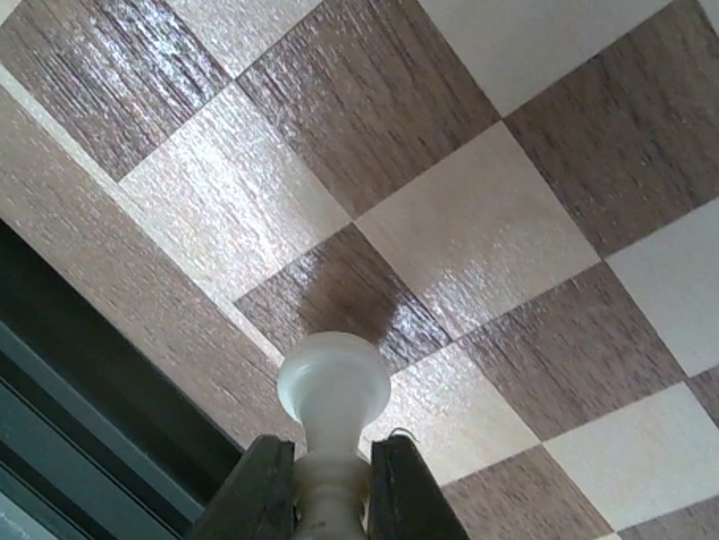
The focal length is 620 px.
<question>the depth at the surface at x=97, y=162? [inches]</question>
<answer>Depth: 4.2 inches.</answer>
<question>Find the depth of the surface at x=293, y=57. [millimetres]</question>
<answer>It's about 94 millimetres away.</answer>
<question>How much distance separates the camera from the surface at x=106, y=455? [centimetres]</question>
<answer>18.5 centimetres or so.</answer>
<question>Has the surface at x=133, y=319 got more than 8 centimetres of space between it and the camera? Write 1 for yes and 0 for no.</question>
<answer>1</answer>
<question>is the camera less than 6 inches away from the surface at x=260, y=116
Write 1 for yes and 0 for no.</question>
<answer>1</answer>
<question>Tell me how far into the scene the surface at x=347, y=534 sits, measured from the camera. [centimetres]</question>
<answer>The depth is 8.8 centimetres.</answer>
